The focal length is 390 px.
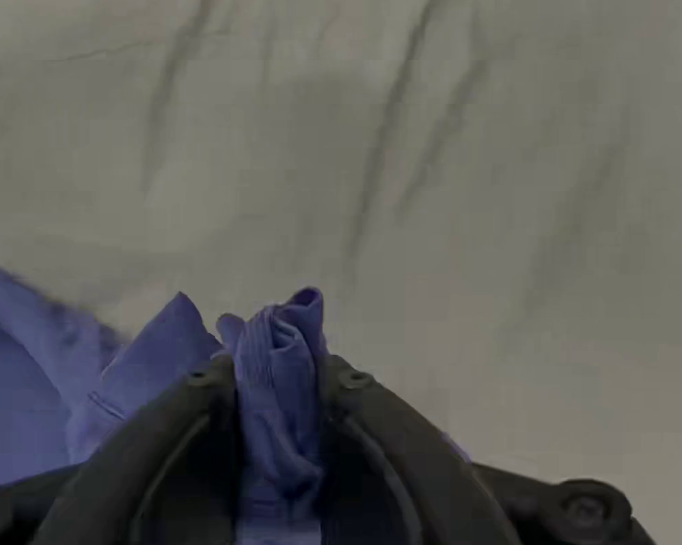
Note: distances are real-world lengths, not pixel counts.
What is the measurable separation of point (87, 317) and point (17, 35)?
0.341 meters

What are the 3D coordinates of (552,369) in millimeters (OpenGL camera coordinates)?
(141, -70, -237)

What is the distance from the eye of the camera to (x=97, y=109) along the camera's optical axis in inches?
9.80

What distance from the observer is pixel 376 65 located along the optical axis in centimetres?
27.0

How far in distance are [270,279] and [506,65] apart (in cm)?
25.7

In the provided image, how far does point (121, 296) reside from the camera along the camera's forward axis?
0.224m

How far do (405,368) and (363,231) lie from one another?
88 mm

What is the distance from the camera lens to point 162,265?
230 millimetres

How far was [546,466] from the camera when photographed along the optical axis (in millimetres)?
227

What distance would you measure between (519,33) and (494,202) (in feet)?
0.585

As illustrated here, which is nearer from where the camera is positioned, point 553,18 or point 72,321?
point 72,321

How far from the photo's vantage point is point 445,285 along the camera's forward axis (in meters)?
0.241

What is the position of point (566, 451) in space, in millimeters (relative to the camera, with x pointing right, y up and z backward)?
(159, -130, -231)

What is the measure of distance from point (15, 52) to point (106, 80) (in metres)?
0.155

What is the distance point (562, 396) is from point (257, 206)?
0.243m

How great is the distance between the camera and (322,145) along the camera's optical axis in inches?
9.97

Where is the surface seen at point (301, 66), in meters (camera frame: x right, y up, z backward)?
(-0.027, 0.156, -0.266)

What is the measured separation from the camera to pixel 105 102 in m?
0.251

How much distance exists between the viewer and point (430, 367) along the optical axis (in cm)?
23.1
